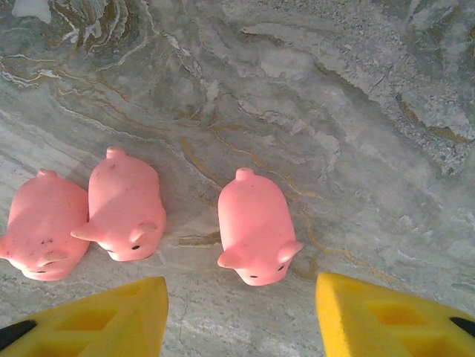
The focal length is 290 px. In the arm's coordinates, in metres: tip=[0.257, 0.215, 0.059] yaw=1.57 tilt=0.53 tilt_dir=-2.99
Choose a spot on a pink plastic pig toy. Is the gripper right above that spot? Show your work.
Pink plastic pig toy: pixel (48, 204)
Where the gripper would land: (245, 274)
Gap right in the image ≈ -0.081 m
Gap up in the image ≈ 0.028 m
Image right, in the arm's axes = (cos(yaw), sin(yaw)) = (cos(1.57), sin(1.57)) = (0.001, 1.000)
Image up, in the arm's axes = (-sin(yaw), cos(yaw)) = (-1.000, 0.001)
Move = gap right × image right + gap up × image up = -0.081 × (0.001, 1.000) + 0.028 × (-1.000, 0.001) = (-0.028, -0.081) m
Target = tip + move = (0.257, 0.215) + (-0.028, -0.081) = (0.229, 0.134) m
Distance to move = √((-0.028)² + (-0.081)²) = 0.086 m
Lined up (within 0.02 m)? 0.086 ≥ 0.02, so no
